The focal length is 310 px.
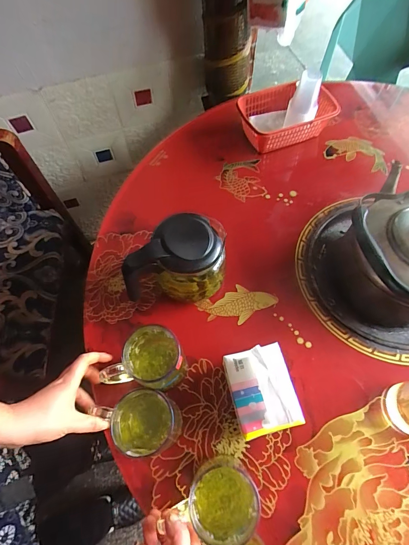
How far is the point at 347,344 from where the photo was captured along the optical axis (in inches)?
21.72

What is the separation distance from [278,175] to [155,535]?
0.793 meters

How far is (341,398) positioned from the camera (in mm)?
509

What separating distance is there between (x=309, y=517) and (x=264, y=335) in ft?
0.873

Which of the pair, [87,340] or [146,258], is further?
[87,340]

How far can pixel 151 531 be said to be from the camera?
0.365 m

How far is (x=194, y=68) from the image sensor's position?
94.7cm

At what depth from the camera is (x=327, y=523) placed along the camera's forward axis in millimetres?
435

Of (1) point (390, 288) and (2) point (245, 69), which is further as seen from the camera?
(2) point (245, 69)

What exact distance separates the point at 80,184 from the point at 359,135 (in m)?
0.917

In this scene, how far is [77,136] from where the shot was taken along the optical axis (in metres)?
0.944

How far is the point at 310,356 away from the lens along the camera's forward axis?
1.772 feet

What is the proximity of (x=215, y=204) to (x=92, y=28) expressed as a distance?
1.866 ft

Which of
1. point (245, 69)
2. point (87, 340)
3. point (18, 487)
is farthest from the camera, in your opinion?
point (245, 69)

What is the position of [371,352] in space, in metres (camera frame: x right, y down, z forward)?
(0.294, 0.140, 0.543)

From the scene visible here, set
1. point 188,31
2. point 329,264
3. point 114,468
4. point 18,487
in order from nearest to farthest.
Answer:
point 18,487
point 329,264
point 188,31
point 114,468

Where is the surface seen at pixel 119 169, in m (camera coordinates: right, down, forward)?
(-0.306, -0.371, 1.111)

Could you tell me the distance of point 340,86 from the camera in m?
0.894

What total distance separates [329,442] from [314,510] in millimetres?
92

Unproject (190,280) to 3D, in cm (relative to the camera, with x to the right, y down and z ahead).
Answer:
(-2.4, 1.4, 52.7)

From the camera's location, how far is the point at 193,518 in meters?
0.356

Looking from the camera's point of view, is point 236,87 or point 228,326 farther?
point 236,87

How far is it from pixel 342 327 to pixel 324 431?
180 millimetres
